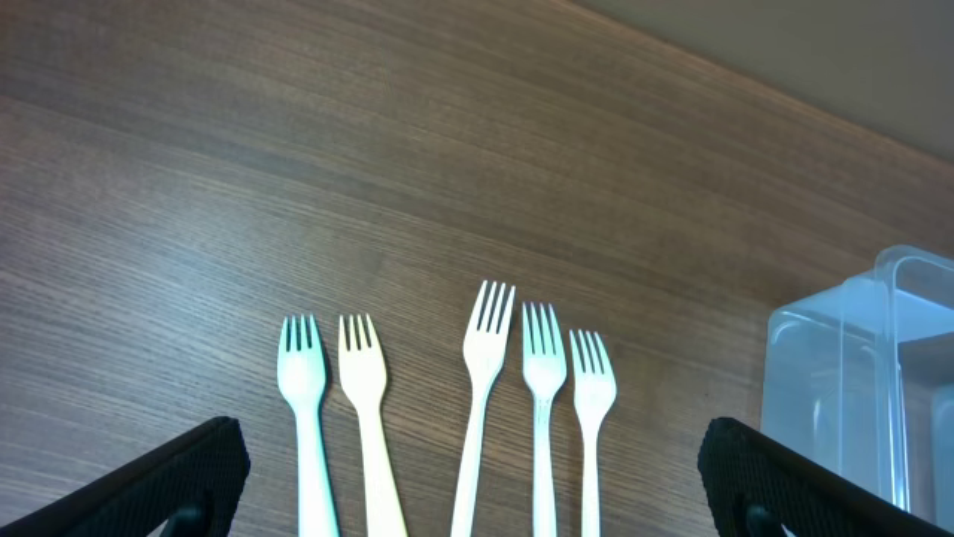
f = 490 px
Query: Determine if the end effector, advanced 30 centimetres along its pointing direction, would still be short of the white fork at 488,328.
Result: No
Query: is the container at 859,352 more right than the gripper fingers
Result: Yes
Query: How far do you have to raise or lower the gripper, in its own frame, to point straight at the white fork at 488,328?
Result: The gripper should go 0.098 metres down.
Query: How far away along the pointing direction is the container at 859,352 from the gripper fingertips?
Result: Looks like 0.151 metres.
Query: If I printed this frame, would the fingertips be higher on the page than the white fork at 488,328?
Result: No.
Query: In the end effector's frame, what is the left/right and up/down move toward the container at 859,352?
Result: It's 0.215 metres right and 0.088 metres down in the gripper's frame.
